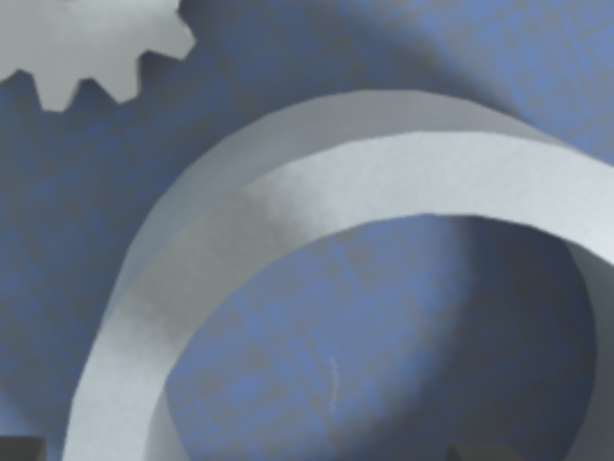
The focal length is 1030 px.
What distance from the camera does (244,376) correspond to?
0.602 ft

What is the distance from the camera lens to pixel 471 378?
0.187 meters

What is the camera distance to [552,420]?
0.190 m

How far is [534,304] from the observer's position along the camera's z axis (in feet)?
0.604
